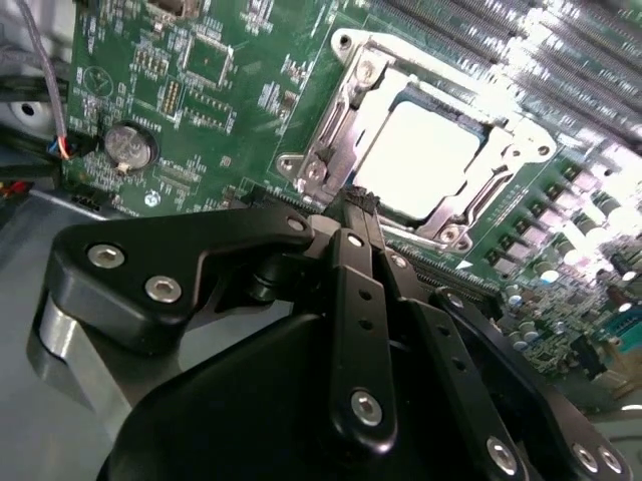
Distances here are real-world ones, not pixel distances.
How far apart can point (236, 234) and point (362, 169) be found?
87 mm

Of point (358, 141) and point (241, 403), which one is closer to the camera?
point (241, 403)

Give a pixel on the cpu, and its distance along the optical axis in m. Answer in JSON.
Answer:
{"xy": [416, 161], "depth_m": 0.165}

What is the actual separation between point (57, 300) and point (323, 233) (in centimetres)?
7.5

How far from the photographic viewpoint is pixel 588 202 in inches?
7.04

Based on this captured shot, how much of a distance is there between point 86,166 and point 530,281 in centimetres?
22.9

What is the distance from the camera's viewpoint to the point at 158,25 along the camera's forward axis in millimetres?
150

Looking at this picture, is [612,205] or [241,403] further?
[612,205]

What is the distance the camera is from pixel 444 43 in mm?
144

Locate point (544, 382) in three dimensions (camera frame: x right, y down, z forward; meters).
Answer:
(0.055, 0.036, 0.097)

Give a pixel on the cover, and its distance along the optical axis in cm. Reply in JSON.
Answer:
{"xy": [502, 165], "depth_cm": 16.8}

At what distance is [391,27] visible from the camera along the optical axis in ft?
0.47

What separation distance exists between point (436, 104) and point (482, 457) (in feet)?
0.42

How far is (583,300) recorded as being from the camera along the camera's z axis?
210 mm

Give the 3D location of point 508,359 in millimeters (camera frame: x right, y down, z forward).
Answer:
(48, 31, 100)

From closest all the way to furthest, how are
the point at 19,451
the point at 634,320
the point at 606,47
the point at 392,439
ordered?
the point at 392,439
the point at 19,451
the point at 606,47
the point at 634,320

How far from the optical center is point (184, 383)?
63mm

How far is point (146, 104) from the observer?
16.8cm

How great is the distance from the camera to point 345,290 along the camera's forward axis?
90 mm
